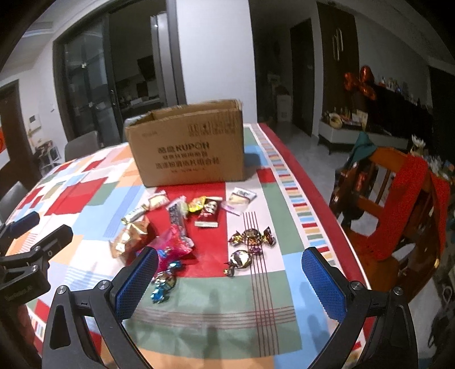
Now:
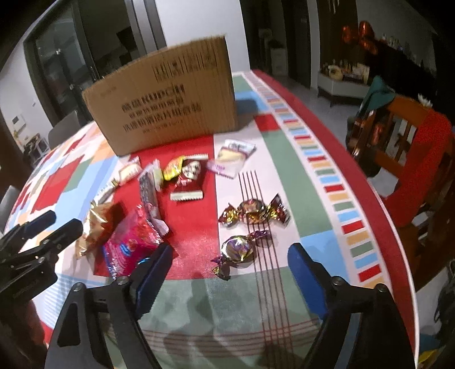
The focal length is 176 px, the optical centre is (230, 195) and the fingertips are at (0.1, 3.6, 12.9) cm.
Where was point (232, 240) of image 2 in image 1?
[237, 252]
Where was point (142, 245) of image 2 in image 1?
[176, 251]
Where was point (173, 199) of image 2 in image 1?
[197, 225]
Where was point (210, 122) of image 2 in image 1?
[225, 173]
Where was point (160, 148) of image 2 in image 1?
[183, 186]
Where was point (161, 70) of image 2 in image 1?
[194, 128]
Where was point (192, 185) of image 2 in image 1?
[211, 217]
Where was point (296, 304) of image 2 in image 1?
[279, 296]
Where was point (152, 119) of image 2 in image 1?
[181, 163]
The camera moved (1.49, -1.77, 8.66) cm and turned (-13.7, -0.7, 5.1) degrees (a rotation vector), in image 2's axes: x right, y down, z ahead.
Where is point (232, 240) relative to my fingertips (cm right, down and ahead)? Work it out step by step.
Match in image 1: (237, 252)
Lens distortion: small
With the camera's turn undone = (237, 252) rotated by (13.7, 0.7, -5.1) degrees = (242, 207)
Parallax in y = 207 - 240 = -33 px
Pixels from centre = 207 - 195 = 12 px
Depth = (focal length * move down - pixels from centre * move ahead) / parallax = (176 * (-1.77) - 12 * 8.66) / (-33) = (-311.52 - 103.92) / (-33) = -415.44 / (-33) = 12.6 cm
Right of the camera = (x - centre x) * depth / focal length = (232 - 230) * 12.6 / 176 = 0.1 cm
Down from the camera = (y - centre y) * depth / focal length = (240 - 195) * 12.6 / 176 = 3.2 cm
From the fingertips = (right, down, depth) - fingertips = (0.1, 3.2, 12.6) - (0.1, 3.6, 12.9) = (0.0, -0.4, -0.3) cm
Is that point where the fingertips would close? yes
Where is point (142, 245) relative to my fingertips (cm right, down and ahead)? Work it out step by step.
Match in image 1: (176, 251)
Lens distortion: too large to triangulate
Depth ~ 13.5 cm
Right of the camera ~ -7.7 cm
Down from the camera ~ 4.3 cm
From the fingertips = (right, down, depth) - fingertips = (-7.7, 4.3, 13.5) - (0.1, 3.6, 12.9) = (-7.8, 0.7, 0.6) cm
Is that point where the fingertips would close? no
